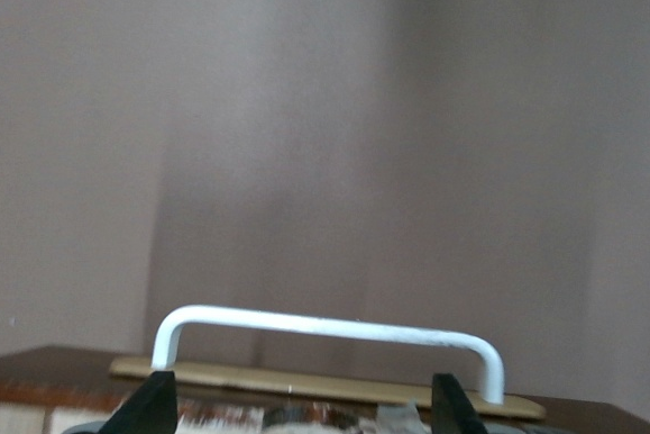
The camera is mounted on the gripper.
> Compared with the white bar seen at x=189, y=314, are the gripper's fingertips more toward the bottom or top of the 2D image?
The gripper's fingertips are nearer the bottom of the 2D image than the white bar seen at x=189, y=314.
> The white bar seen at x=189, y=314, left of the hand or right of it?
Compared with the jaws, the white bar seen at x=189, y=314 is off to the left.
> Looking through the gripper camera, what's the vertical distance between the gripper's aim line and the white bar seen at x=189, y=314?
From the hand camera's perspective, the white bar seen at x=189, y=314 is offset from the gripper centerline by 0.013 m up.
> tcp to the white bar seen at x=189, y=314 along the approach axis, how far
The forward offset of the white bar seen at x=189, y=314 from the gripper's fingertips along the tool axis is 0.065 m.
